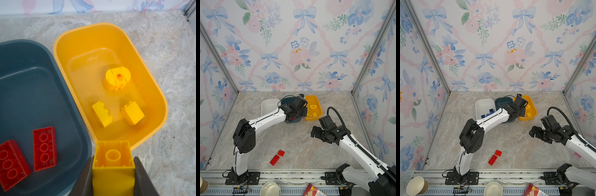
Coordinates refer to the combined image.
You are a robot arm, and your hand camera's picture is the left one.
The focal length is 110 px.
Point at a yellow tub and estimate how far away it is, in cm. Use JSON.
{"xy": [94, 51], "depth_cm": 28.9}
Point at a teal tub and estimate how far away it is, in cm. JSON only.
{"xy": [9, 85], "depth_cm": 22.5}
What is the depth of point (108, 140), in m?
0.240
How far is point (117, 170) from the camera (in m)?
0.075
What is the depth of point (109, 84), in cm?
24.9
